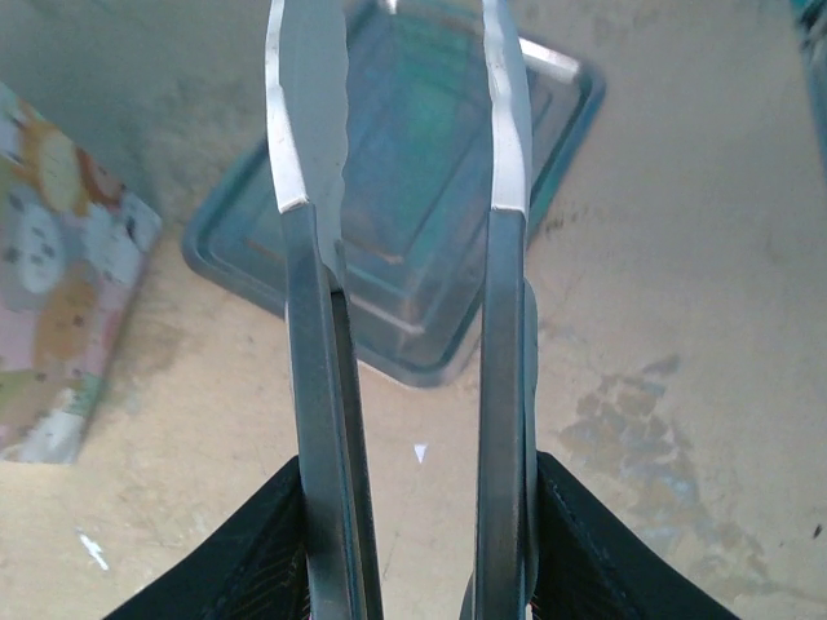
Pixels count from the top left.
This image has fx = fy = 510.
Does the tray at (420, 155) lie closer than 860 millimetres to the tips of the claw? Reply YES or NO.
YES.

